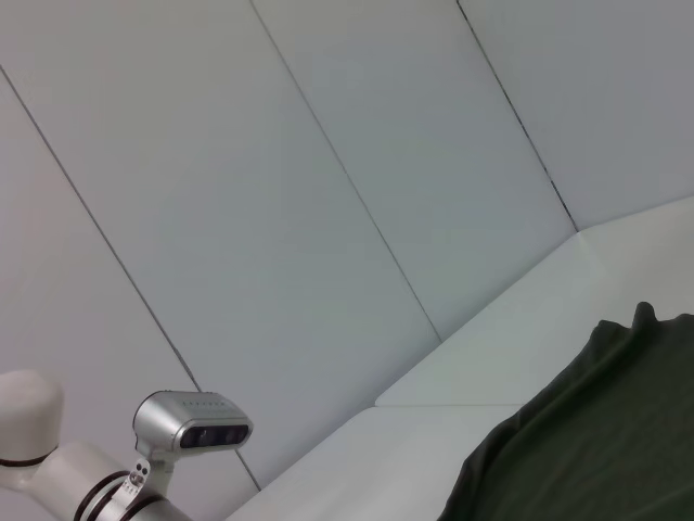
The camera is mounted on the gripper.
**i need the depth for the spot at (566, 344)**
about 79.1 centimetres

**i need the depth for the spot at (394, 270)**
about 108.7 centimetres

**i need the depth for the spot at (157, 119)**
about 94.9 centimetres

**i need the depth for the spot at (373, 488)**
about 71.1 centimetres

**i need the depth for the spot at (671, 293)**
about 76.1 centimetres

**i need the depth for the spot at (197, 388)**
about 91.1 centimetres

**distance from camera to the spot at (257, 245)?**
about 99.0 centimetres

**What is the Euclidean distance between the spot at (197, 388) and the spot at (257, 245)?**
about 22.5 centimetres

